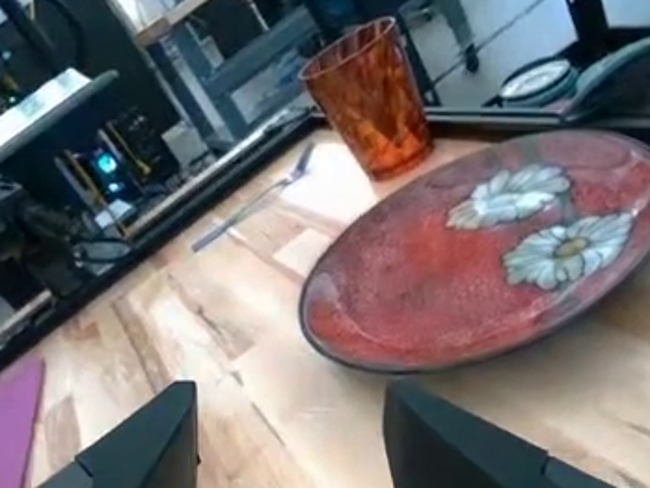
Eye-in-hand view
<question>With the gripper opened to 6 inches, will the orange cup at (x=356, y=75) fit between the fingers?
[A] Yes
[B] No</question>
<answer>[A] Yes</answer>
